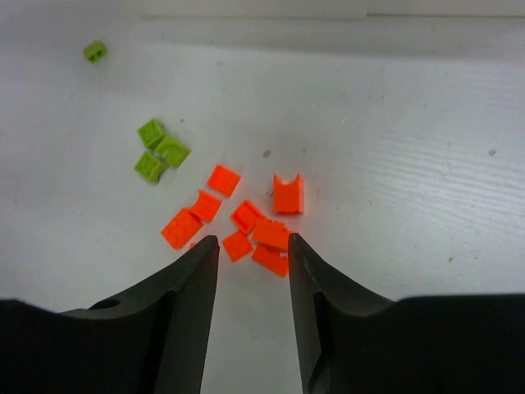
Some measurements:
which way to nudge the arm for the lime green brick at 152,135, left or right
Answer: Left.
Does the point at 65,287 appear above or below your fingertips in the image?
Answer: Below.
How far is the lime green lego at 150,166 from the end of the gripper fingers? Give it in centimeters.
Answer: 11.1 cm.
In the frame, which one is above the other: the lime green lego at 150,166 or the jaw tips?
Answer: The lime green lego at 150,166.
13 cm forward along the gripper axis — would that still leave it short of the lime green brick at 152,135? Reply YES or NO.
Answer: NO.
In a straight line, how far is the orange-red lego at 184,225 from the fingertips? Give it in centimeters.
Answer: 7.9 cm.
